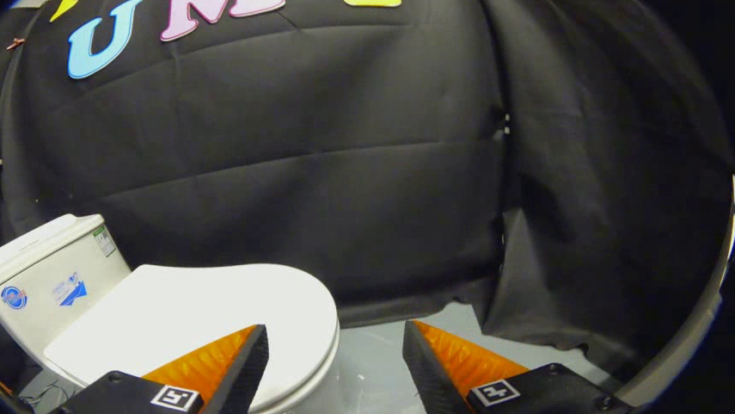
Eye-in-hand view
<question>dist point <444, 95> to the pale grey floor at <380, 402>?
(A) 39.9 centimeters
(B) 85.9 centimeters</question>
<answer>B</answer>
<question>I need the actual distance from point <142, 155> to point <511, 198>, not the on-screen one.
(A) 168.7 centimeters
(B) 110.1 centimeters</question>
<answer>B</answer>
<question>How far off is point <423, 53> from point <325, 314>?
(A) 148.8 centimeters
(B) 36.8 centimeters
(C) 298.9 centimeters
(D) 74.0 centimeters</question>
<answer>D</answer>
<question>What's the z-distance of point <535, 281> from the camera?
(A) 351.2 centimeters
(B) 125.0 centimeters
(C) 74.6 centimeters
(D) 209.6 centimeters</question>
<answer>C</answer>
